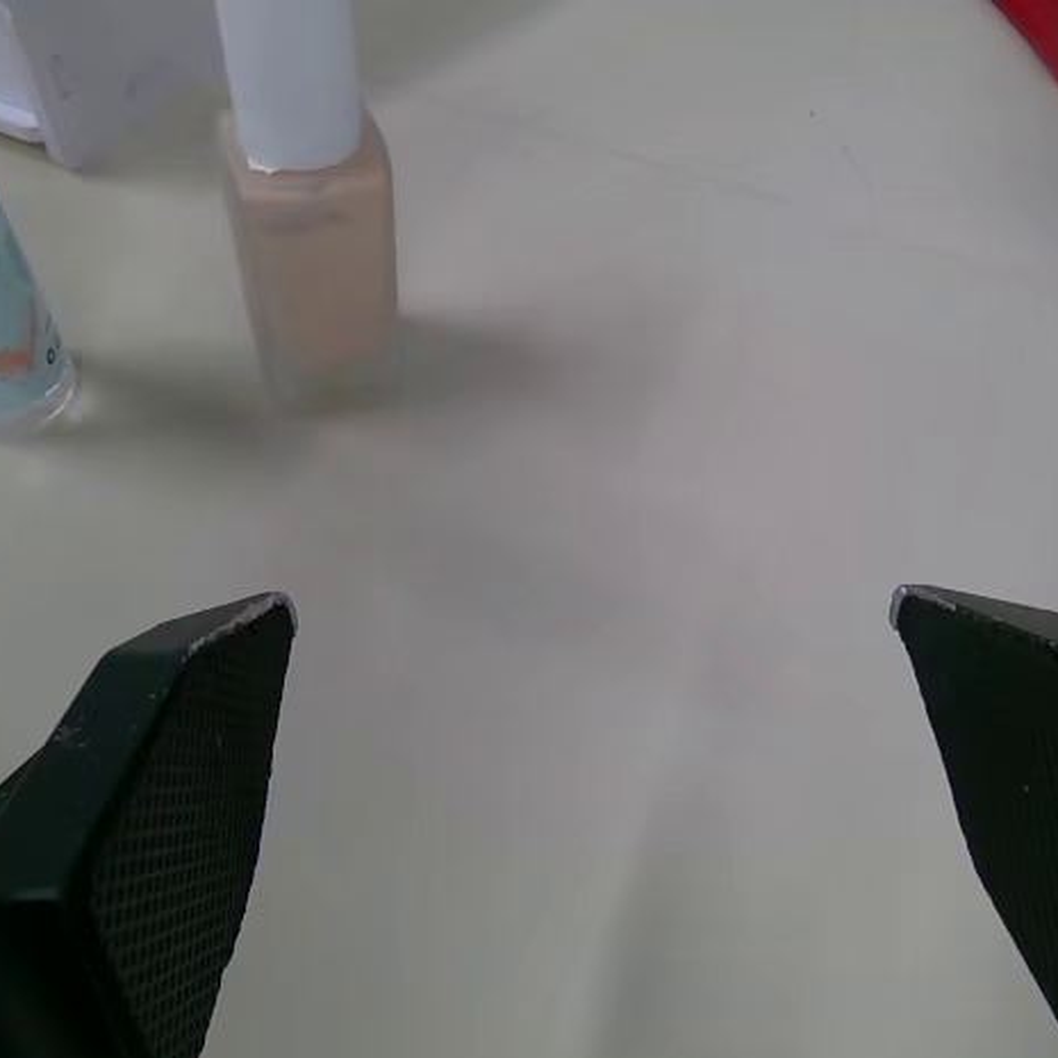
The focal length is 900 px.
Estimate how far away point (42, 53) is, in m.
0.249
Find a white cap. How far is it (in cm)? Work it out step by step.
Pixel: (287, 46)
Edge pixels: (230, 88), (355, 77)
Span in pixels = √((355 − 230)² + (88 − 77)²) = 125 px
True span ≈ 2.5 cm
Depth = focal length × true span / span in pixels = 900 × 2.5 / 125 = 18.0 cm
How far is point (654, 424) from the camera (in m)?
0.241
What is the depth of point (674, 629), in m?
0.202
